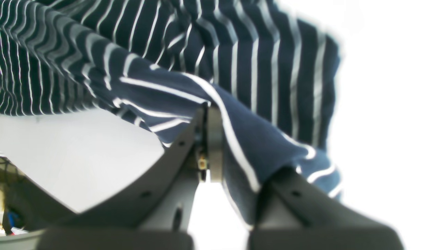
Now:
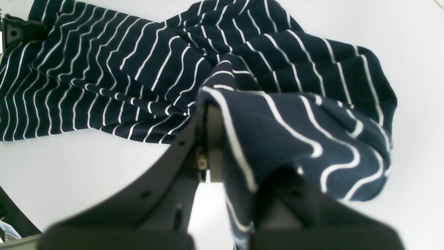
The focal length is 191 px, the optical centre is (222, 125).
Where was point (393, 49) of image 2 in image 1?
out of view
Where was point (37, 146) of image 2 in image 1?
[70, 123]
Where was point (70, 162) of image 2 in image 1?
[105, 133]
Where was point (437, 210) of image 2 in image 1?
out of view
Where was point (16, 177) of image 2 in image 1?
[50, 157]
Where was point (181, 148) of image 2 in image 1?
on the gripper
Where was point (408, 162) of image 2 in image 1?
out of view
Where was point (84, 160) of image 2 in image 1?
[119, 129]
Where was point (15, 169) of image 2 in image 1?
[48, 150]
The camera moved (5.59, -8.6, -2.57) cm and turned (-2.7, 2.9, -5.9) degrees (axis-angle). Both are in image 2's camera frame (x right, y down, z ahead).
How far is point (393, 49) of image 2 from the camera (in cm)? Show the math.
Same point in image 1: out of view, so can't triangulate
Depth by eye ≈ 28.2 cm
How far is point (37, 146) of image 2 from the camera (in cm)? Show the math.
Same point in image 1: (70, 123)
Lens distortion: small
With the camera's turn undone = (70, 123) rotated by (2.7, -2.9, 5.9) degrees = (54, 97)
Disparity in y = 97 - 146 = -49 px
Pixels from centre = 97 - 125 = -28 px
Depth = (focal length · move down - pixels from centre · move ahead) / disparity = (191 · (-8.6) - (-28) · (-2.57)) / (-49) = (-1642.6 - 71.96) / (-49) = -1714.56 / (-49) = 35.0 cm
